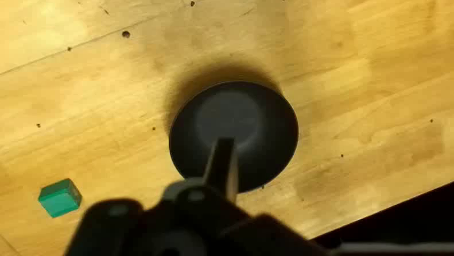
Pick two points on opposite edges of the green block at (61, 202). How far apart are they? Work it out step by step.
True size ≈ 4.5 cm
Opposite edges: (54, 183), (66, 213)
Size in pixels = sqrt((66 - 54)^2 + (213 - 183)^2) = 32 px
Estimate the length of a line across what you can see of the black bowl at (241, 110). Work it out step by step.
True size ≈ 17.2 cm
Opposite edges: (175, 118), (294, 149)
Size in pixels = sqrt((294 - 175)^2 + (149 - 118)^2) = 123 px
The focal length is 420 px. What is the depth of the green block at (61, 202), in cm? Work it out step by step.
Depth = focal length * true size / size in pixels = 420 * 4.5 / 32 = 59.1 cm
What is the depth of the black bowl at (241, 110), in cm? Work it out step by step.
Depth = focal length * true size / size in pixels = 420 * 17.2 / 123 = 58.7 cm
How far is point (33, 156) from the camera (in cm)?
56.1
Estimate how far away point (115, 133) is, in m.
0.58
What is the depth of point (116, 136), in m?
0.58
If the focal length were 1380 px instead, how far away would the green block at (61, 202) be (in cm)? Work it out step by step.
Depth = focal length * true size / size in pixels = 1380 * 4.5 / 32 = 194.1 cm
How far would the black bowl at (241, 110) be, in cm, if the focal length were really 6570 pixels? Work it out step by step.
Depth = focal length * true size / size in pixels = 6570 * 17.2 / 123 = 918.7 cm
